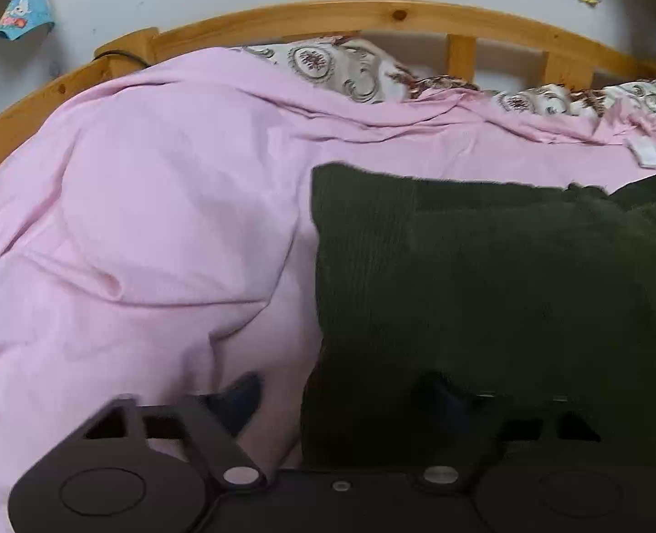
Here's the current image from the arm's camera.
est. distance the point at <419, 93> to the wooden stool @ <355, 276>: No wooden stool in this image
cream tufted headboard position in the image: No cream tufted headboard visible
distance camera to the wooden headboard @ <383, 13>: 40.6 cm
